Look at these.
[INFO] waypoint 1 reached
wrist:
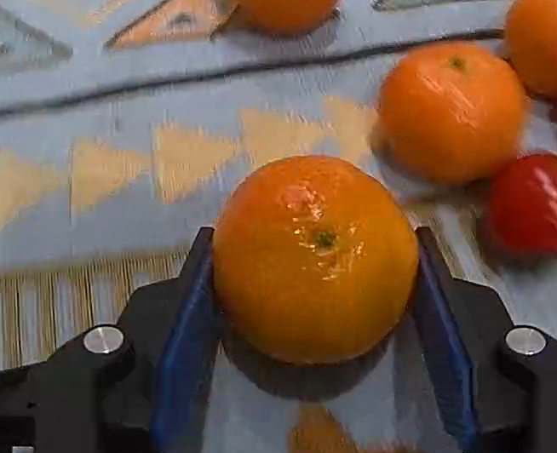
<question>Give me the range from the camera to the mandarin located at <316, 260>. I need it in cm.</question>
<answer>Maybe 9.6 centimetres.</answer>
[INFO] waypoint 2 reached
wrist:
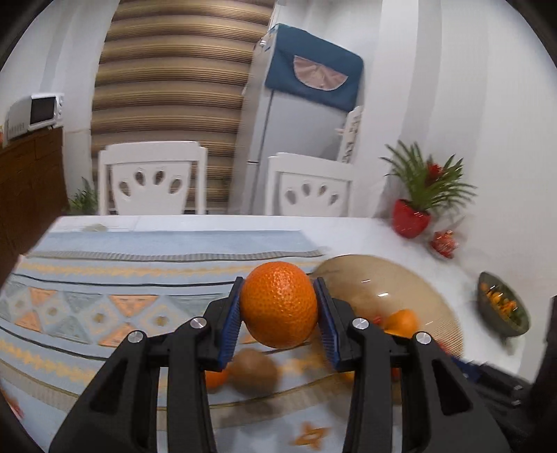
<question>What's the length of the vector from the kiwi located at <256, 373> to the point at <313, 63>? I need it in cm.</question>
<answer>122.4 centimetres</answer>
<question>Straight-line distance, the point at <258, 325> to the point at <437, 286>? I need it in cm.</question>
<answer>The distance is about 58.6 centimetres.</answer>
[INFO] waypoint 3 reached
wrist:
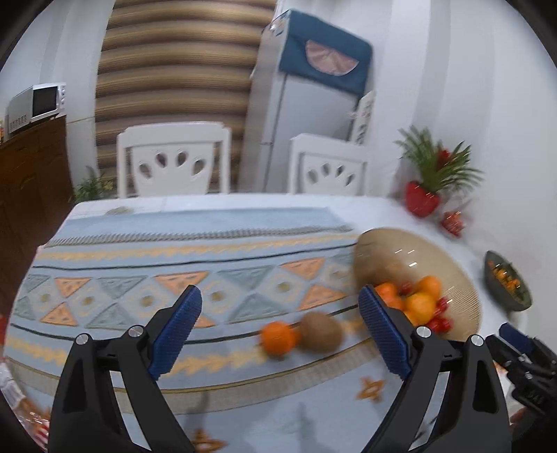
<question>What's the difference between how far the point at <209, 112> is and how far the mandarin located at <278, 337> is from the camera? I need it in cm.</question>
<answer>Just about 121.6 centimetres.</answer>
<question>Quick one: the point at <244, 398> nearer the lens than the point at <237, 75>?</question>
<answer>Yes</answer>
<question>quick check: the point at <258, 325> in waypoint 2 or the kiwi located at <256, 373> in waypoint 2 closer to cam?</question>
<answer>The point at <258, 325> in waypoint 2 is closer.</answer>
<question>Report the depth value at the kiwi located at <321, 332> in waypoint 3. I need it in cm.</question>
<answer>Approximately 21.5 centimetres.</answer>
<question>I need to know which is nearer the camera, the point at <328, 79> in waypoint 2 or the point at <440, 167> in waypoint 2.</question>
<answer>The point at <440, 167> in waypoint 2 sits closer.</answer>
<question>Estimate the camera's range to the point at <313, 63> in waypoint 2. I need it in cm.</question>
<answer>Roughly 85.8 centimetres.</answer>
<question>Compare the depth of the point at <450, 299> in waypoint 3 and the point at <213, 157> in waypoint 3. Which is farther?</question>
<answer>The point at <213, 157> in waypoint 3 is farther.</answer>
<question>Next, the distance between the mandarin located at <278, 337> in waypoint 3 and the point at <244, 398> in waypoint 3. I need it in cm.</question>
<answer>About 8.0 centimetres apart.</answer>
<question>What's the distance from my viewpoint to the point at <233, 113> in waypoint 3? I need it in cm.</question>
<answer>It's about 149.9 centimetres away.</answer>
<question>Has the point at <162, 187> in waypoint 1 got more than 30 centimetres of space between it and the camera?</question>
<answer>No</answer>
